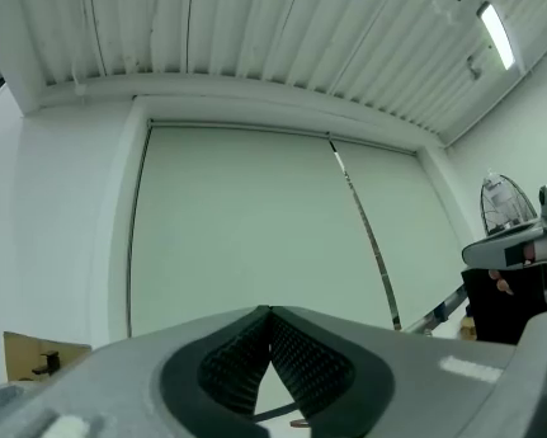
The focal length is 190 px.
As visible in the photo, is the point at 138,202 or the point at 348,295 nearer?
the point at 138,202

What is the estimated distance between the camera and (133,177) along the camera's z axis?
3.402 feet

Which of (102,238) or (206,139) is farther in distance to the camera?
(206,139)

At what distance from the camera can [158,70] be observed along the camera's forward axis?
1170 millimetres

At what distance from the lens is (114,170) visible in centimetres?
86.8

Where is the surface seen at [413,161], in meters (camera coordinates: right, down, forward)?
(1.997, -0.802, 2.345)

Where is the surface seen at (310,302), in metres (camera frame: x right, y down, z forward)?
(0.227, 0.513, 1.112)

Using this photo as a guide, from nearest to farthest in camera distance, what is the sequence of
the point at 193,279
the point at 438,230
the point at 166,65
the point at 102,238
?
the point at 102,238
the point at 193,279
the point at 166,65
the point at 438,230

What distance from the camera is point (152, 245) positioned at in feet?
3.18

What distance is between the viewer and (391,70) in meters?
1.54

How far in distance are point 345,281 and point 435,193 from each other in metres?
2.15

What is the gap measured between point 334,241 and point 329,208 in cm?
26.9

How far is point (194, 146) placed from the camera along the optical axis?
4.375ft

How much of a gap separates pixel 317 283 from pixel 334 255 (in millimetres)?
243

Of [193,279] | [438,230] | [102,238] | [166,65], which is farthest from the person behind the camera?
[438,230]

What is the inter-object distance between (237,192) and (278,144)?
2.111 ft

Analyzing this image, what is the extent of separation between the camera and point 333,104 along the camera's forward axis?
1715mm

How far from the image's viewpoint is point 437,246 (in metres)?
1.74

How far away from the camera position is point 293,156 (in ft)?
5.21

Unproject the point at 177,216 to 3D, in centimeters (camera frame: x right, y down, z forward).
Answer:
(-58.5, -1.4, 108.2)

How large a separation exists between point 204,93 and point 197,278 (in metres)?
1.40

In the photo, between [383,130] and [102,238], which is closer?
[102,238]

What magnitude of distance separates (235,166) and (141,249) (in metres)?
0.84
